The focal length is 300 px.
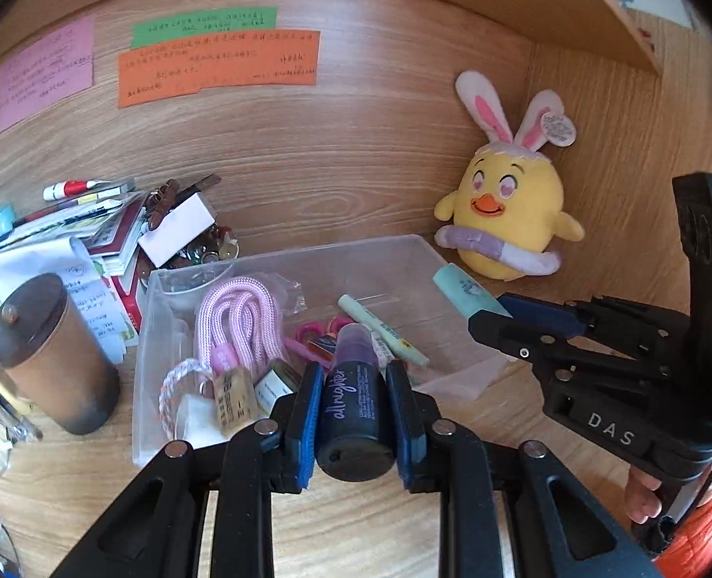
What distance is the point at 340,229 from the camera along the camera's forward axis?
1.289 ft

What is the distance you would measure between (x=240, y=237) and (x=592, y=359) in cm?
35.1

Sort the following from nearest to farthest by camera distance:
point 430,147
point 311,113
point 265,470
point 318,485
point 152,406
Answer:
point 265,470
point 152,406
point 318,485
point 311,113
point 430,147

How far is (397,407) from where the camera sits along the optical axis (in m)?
0.09

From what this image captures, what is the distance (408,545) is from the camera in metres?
0.14

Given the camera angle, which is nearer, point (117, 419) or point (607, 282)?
point (117, 419)

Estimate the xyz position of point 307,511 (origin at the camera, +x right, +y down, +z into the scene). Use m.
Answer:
(-0.032, 0.149, 0.161)

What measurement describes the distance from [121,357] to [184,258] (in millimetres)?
121

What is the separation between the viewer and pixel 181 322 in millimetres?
248

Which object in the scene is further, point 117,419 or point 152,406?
point 117,419

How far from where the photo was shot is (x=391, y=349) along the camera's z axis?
26.0 cm

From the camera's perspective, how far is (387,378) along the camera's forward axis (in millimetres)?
108

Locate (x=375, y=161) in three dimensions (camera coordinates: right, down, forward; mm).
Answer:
(24, -159, 351)

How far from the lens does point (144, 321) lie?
172 millimetres

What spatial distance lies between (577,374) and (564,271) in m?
0.35

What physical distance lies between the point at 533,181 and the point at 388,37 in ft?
0.76

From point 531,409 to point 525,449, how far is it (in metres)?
0.22

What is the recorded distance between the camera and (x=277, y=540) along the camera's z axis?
141 mm

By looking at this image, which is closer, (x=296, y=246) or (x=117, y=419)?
(x=117, y=419)

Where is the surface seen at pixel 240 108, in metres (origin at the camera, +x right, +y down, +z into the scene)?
(-0.117, -0.184, 0.250)

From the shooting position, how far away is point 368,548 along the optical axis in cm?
14.3

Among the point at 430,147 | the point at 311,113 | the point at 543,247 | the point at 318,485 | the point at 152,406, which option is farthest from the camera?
the point at 430,147

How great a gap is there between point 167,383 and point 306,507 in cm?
12.4
